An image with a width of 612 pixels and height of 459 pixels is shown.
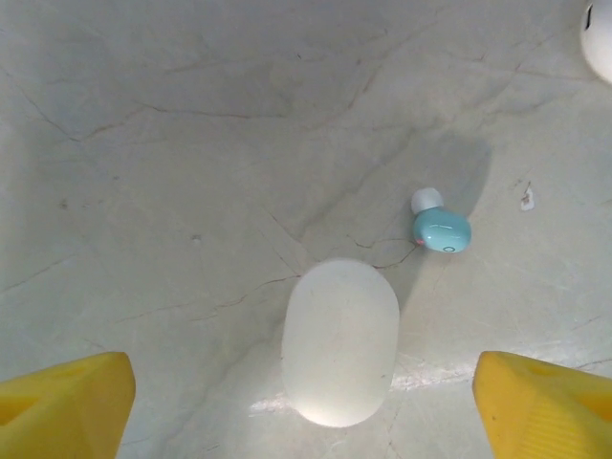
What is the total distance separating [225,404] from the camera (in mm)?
157

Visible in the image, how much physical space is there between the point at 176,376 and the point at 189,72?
129mm

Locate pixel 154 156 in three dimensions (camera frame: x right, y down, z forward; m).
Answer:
(-0.062, -0.032, 0.160)

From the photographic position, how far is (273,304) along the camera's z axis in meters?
0.16

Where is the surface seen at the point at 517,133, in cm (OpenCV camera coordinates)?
(8.8, -4.0, 15.2)

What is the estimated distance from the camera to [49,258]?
0.16m

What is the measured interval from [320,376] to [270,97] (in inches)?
4.40

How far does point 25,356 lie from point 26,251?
46 millimetres

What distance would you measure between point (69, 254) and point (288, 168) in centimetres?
10.2

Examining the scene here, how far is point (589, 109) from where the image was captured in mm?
150

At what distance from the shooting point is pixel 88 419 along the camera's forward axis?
0.258ft

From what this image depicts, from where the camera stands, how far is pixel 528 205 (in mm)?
151

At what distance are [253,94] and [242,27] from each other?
2.9 centimetres

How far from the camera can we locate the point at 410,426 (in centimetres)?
15.3

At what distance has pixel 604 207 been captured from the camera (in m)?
0.15

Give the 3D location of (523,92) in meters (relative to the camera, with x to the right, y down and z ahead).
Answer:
(0.091, -0.057, 0.152)

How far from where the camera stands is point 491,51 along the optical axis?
0.500 feet

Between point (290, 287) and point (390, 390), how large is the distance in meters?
0.06
